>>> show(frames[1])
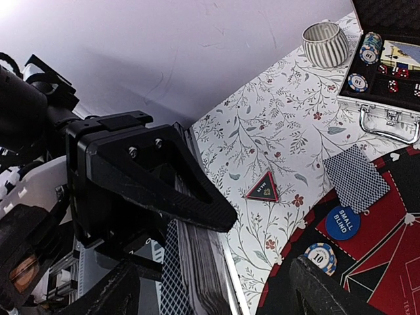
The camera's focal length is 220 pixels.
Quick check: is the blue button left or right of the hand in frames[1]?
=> Right
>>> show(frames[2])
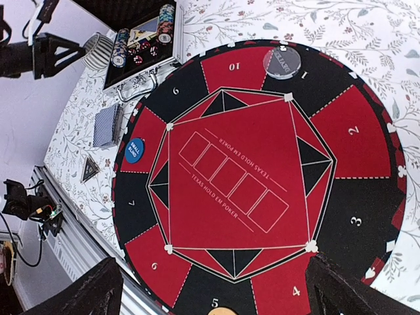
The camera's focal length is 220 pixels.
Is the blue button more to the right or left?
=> Left
